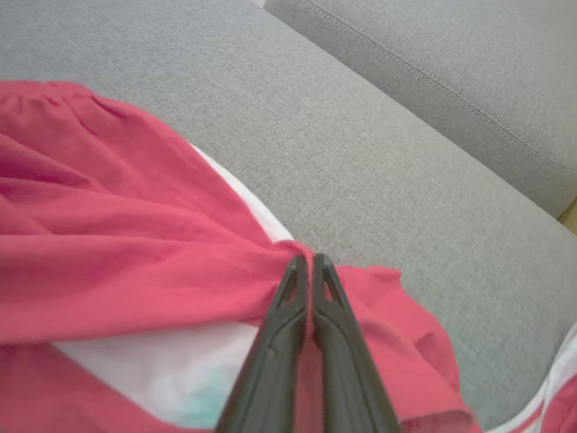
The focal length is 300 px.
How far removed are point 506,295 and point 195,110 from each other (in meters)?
0.25

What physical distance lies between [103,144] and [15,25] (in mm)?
184

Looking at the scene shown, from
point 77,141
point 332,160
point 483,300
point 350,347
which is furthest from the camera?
point 332,160

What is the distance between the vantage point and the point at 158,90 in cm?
22.4

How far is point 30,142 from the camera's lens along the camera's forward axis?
142mm

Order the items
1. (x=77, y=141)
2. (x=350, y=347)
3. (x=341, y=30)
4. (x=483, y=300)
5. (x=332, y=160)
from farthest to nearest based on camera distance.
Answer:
(x=341, y=30)
(x=332, y=160)
(x=483, y=300)
(x=77, y=141)
(x=350, y=347)

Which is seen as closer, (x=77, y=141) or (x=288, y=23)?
(x=77, y=141)

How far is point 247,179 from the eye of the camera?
7.66 inches

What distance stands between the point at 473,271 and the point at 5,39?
1.240 ft

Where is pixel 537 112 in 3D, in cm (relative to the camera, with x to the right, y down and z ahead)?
(32.9, -13.8, 37.5)

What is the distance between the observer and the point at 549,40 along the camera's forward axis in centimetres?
46.4

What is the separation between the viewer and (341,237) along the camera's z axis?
0.601ft

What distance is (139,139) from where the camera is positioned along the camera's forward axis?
16.3 centimetres

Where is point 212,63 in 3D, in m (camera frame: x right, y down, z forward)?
(-0.061, -0.124, 0.253)

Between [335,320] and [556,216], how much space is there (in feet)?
1.63

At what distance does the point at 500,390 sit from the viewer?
148mm

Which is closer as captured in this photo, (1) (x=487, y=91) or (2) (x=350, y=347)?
(2) (x=350, y=347)

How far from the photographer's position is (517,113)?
1.226ft

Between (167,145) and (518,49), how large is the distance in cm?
52.0

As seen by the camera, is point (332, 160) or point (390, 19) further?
point (390, 19)

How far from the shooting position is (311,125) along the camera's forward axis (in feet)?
0.77

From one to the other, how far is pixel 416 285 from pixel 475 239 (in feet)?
0.23

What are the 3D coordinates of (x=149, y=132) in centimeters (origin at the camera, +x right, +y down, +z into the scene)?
(-7.3, -4.4, 16.3)
